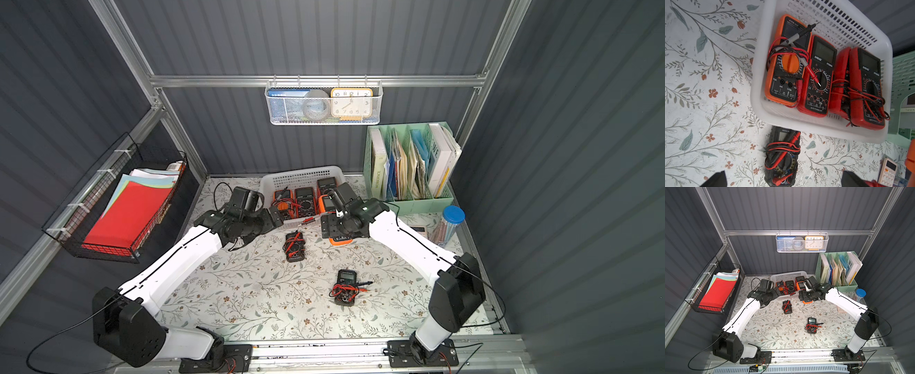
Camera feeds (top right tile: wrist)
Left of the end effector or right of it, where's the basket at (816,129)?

Right, judging by the image.

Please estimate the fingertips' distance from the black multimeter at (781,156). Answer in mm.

roughly 162 mm

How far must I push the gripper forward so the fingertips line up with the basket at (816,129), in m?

0.112 m from the fingertips.

